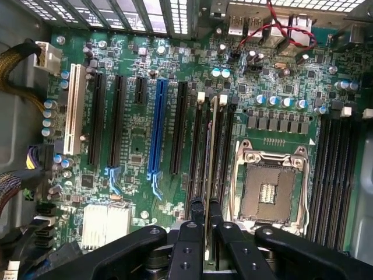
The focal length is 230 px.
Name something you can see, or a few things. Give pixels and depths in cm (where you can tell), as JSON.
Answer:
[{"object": "open silver processor socket", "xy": [269, 186], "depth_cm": 22.8}, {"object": "ram", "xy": [211, 145]}]

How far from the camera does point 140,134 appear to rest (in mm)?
229

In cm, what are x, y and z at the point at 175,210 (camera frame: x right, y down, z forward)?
(-1.0, 6.9, 23.2)

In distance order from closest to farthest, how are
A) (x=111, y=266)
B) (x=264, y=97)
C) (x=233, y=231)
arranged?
(x=111, y=266) → (x=233, y=231) → (x=264, y=97)

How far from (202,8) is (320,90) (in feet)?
0.453

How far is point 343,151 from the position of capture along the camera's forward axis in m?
0.224

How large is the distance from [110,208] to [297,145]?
0.196 metres

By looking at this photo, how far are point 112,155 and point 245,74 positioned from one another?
0.152 m

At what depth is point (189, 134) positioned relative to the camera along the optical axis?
0.228m

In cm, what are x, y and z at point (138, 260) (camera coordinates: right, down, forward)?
(-1.9, 4.7, 9.2)

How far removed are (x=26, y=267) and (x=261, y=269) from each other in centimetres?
22.0

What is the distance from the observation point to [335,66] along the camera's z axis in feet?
0.735

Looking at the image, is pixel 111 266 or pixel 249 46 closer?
pixel 111 266

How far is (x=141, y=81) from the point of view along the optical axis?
0.218 metres

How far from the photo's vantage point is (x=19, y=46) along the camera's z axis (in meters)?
0.166

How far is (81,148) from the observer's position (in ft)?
0.752

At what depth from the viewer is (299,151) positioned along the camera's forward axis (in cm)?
22.7

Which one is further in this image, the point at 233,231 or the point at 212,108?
the point at 212,108
